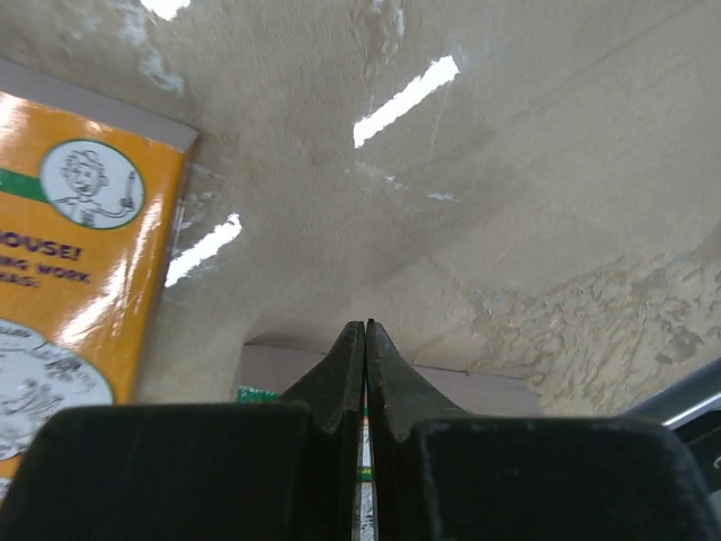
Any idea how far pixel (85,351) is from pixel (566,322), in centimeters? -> 18.1 cm.
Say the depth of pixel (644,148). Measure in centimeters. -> 15.4 cm.
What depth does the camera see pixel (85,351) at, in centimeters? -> 13.0 cm.
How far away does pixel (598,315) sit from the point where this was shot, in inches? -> 7.6 in.
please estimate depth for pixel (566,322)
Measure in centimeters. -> 19.3 cm.
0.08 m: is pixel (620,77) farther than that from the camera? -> Yes.
